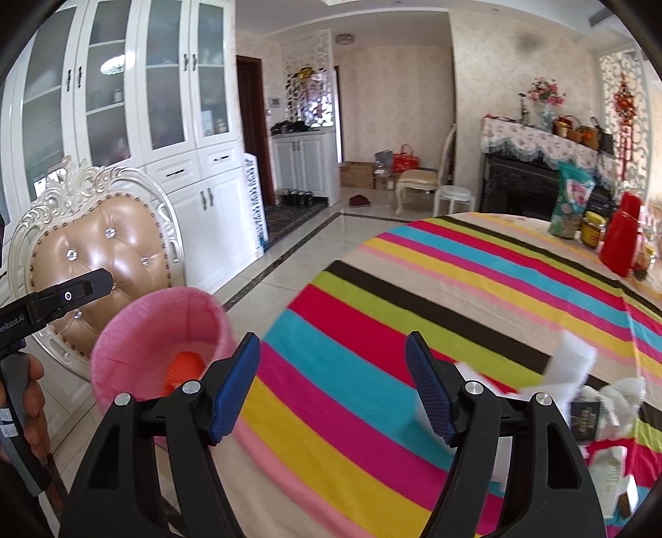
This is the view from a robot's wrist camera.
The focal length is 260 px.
Quick one: how much further out is the spot at (x=347, y=114) than the spot at (x=263, y=70)? Use m. Number only.
1.24
Distance of the spot at (x=149, y=232) from the lens? Use m. Number only.
0.56
Would the spot at (x=317, y=78) be farther from the viewpoint than the spot at (x=495, y=376)? True or false?
true
Give the depth of the spot at (x=432, y=132) relative to the camera. Use m. Number only.
3.28
What's the spatial distance between the spot at (x=347, y=114) and the spot at (x=263, y=70)? Use m. Number only.
1.69
Estimate the distance from the camera to the spot at (x=271, y=332). Use m. Number only.
0.35
What's the straight distance from the spot at (x=495, y=376) over to the spot at (x=432, y=132)? Use m. Number only.
4.02
